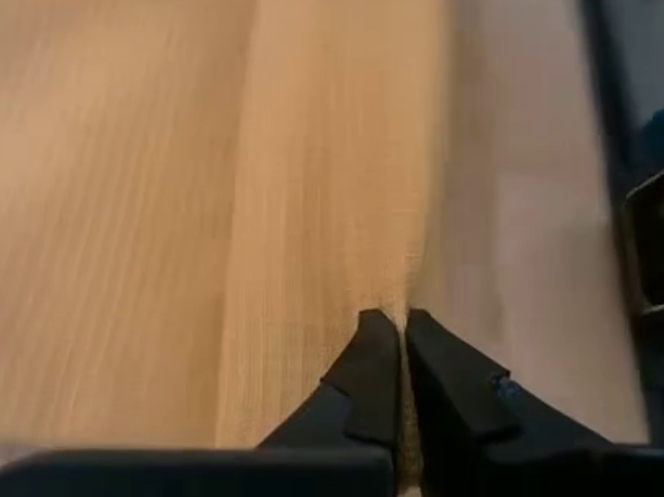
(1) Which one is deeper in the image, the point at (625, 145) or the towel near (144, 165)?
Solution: the point at (625, 145)
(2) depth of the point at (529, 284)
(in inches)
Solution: That's 6.8 inches.
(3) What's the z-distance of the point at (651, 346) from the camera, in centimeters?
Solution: The camera is 16.6 centimeters from the point at (651, 346).
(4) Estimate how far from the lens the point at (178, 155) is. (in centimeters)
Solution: Its depth is about 16.7 centimeters.
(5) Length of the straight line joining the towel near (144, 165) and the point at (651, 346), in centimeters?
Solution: Looks like 17.0 centimeters.
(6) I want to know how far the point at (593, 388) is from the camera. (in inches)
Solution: Its depth is about 6.3 inches.
